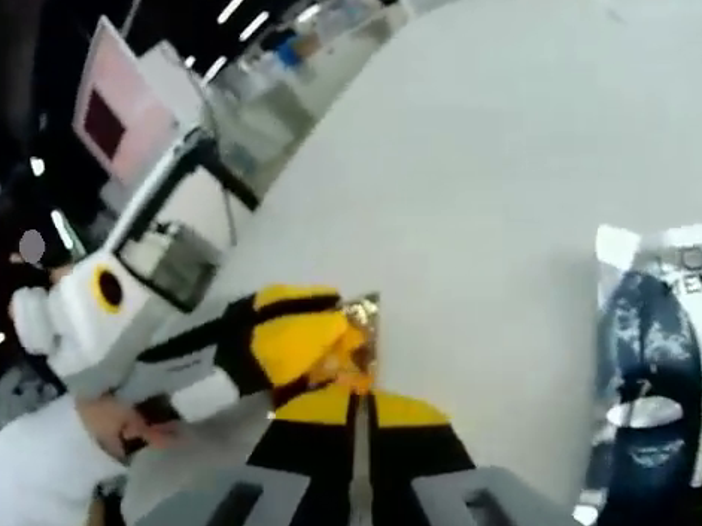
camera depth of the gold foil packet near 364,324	15 cm
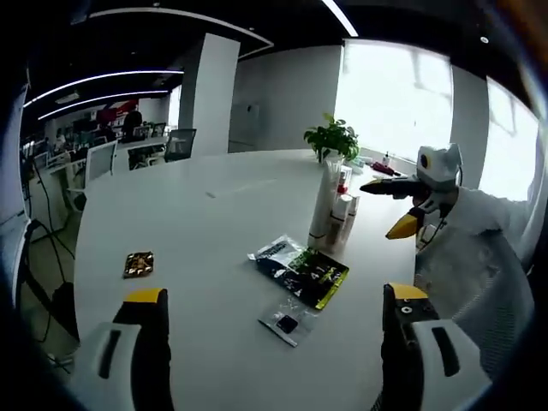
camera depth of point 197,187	60 cm
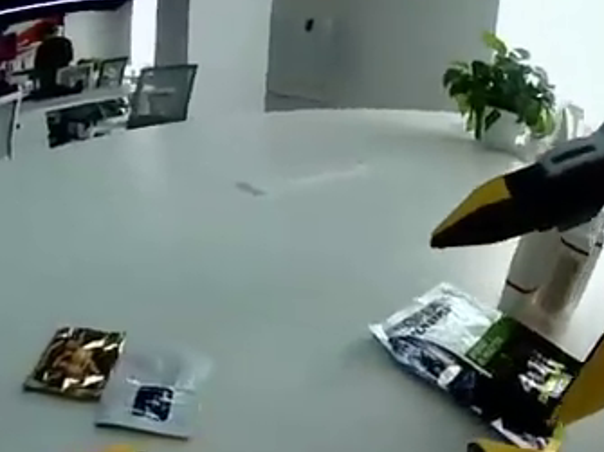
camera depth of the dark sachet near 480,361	24 cm
